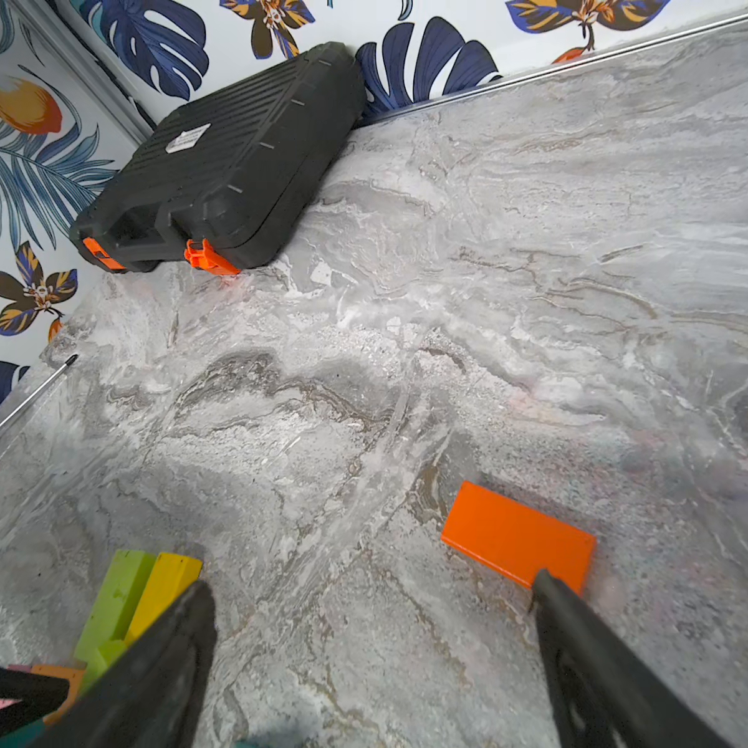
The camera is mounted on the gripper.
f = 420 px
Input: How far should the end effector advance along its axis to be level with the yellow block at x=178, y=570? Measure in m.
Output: 0.116 m.
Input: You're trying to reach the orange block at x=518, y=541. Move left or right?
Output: Right.
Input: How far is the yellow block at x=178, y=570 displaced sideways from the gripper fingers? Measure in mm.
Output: Left: 125 mm.
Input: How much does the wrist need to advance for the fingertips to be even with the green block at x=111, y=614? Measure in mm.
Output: 106 mm.
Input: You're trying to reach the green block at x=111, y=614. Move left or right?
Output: Left.
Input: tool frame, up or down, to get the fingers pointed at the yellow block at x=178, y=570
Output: Down.
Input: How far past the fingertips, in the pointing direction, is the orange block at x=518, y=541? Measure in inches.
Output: 2.6 in.
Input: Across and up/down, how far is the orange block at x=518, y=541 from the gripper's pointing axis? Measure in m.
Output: Right: 0.059 m; down: 0.055 m.
